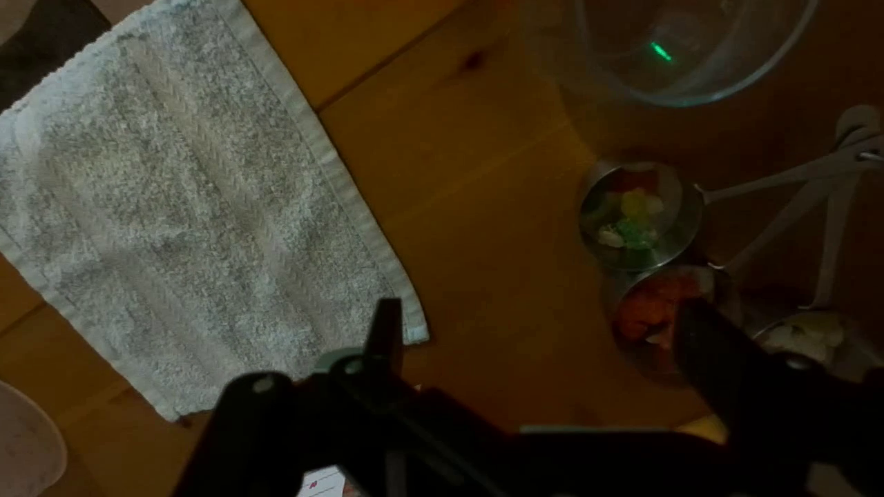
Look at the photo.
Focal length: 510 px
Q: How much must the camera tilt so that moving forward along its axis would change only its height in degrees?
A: 25 deg.
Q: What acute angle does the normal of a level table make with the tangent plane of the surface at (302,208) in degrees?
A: 78 deg.
